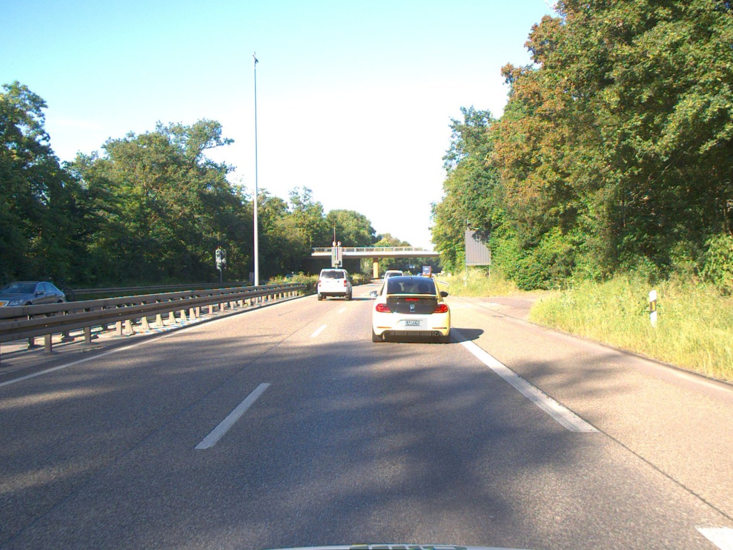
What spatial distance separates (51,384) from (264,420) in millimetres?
4163

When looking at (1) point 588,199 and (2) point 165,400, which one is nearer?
(2) point 165,400

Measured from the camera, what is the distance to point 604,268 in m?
28.4

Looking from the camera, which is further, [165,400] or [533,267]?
[533,267]

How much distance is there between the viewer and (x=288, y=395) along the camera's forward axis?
9.50 metres

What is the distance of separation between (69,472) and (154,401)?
131 inches

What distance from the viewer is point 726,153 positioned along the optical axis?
55.8 feet

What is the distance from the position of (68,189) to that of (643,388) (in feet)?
151

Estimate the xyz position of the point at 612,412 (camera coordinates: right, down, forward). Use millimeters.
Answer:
(2830, 1509, 8507)

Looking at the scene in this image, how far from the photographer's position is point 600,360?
45.3 ft

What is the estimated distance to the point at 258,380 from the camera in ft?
35.8

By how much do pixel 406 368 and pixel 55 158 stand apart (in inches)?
2075

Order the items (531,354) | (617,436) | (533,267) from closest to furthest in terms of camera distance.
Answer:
(617,436) < (531,354) < (533,267)

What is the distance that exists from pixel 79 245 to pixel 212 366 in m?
48.3

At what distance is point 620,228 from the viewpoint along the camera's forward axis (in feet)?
91.8

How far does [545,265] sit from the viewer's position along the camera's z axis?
43791 millimetres

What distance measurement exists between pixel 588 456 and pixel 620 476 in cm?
70

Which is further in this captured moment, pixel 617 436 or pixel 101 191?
pixel 101 191

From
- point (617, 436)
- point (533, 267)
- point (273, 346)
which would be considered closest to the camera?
point (617, 436)

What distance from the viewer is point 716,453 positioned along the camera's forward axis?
21.5 ft

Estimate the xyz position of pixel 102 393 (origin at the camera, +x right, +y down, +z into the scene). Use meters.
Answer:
(-3.40, 1.46, 9.56)

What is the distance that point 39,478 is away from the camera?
5.63m

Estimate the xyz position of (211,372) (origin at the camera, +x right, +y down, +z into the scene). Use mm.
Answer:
(-2474, 1478, 11824)
